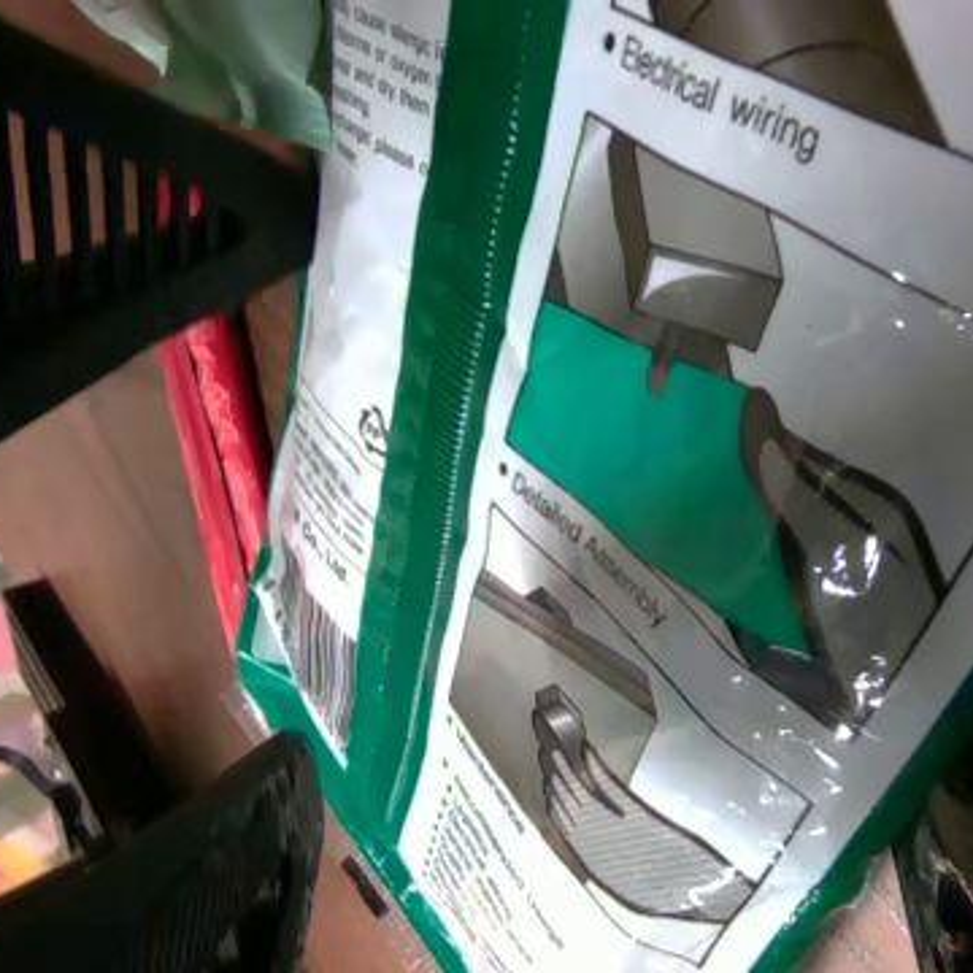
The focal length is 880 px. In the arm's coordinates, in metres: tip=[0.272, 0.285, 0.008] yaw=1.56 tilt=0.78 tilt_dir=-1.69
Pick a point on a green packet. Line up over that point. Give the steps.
Green packet: at (814, 287)
Going straight down, the gripper lands at: (672, 754)
Offset right in the image ~ 0.013 m
Offset up in the image ~ 0.055 m
Image right, in the arm's axes = (cos(yaw), sin(yaw)) = (cos(1.56), sin(1.56)) = (0.011, 1.000)
Image up, in the arm's axes = (-sin(yaw), cos(yaw)) = (-1.000, 0.011)
Move = offset right * image right + offset up * image up = 0.013 * (0.011, 1.000) + 0.055 * (-1.000, 0.011) = (-0.055, 0.014) m
Goal = tip + move = (0.272, 0.285) + (-0.055, 0.014) = (0.217, 0.299) m
Length of the move = sqrt((-0.055)**2 + 0.014**2) = 0.057 m
Lined up already (within 0.02 m)? 0.057 >= 0.02, so no
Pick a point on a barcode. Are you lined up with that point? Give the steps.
Barcode: at (322, 650)
Going straight down, the gripper lands at: (672, 754)
Offset right in the image ~ -0.081 m
Offset up in the image ~ -0.020 m (measured parallel to the ground, though from here the point appears above the landing spot)
Image right, in the arm's axes = (cos(yaw), sin(yaw)) = (cos(1.56), sin(1.56)) = (0.011, 1.000)
Image up, in the arm's axes = (-sin(yaw), cos(yaw)) = (-1.000, 0.011)
Move = offset right * image right + offset up * image up = -0.081 * (0.011, 1.000) + (-0.020) * (-1.000, 0.011) = (0.019, -0.081) m
Goal = tip + move = (0.272, 0.285) + (0.019, -0.081) = (0.291, 0.204) m
Length of the move = sqrt(0.019**2 + (-0.081)**2) = 0.083 m
Lined up (within 0.02 m)? 0.083 >= 0.02, so no
